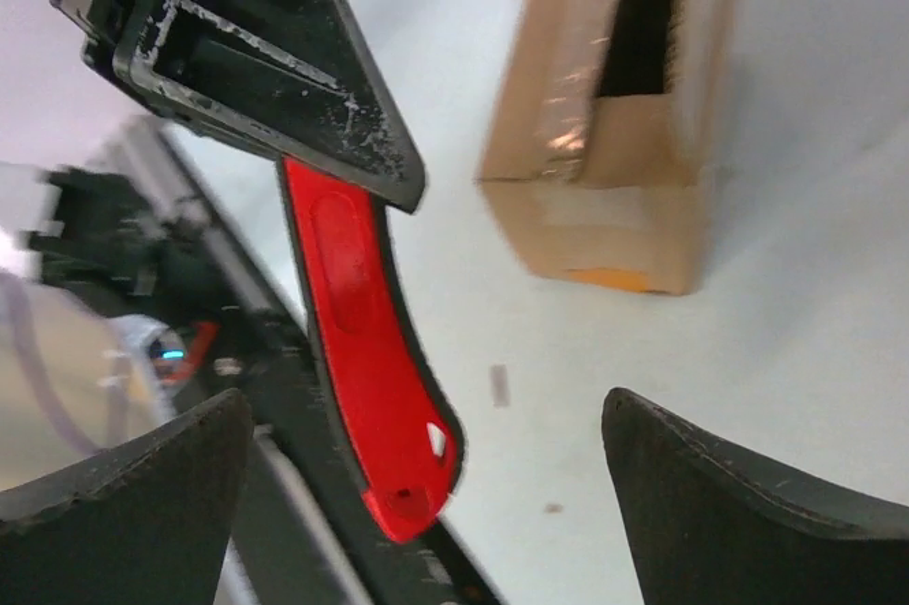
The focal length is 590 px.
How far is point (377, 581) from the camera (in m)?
0.356
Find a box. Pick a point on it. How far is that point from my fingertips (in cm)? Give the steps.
Where the fingertips would meet: pixel (426, 399), depth: about 14.9 cm
Box: pixel (595, 176), depth: about 24.8 cm
Forward = object depth - fingertip depth = 24.8 - 14.9 = 9.9 cm
Right of the fingertips: about 7.1 cm
Down from the fingertips: about -8.2 cm
Distance = sqrt(forward^2 + right^2 + down^2) = sqrt(9.9^2 + 7.1^2 + (-8.2)^2) = 14.7 cm
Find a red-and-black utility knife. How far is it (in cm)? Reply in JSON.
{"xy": [252, 68], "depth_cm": 16.0}
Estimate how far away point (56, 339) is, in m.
0.592
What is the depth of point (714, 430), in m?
0.303
